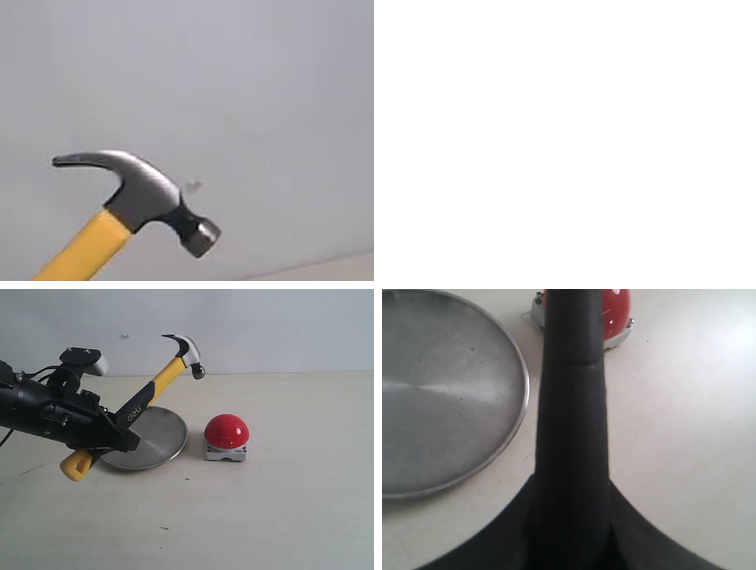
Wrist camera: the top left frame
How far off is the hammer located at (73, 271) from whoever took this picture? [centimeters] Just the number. 39
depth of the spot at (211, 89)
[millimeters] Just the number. 706
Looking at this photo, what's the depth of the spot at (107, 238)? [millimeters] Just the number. 397
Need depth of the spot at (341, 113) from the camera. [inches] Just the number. 26
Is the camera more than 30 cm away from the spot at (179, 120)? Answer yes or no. yes
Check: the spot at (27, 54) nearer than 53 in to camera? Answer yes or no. yes
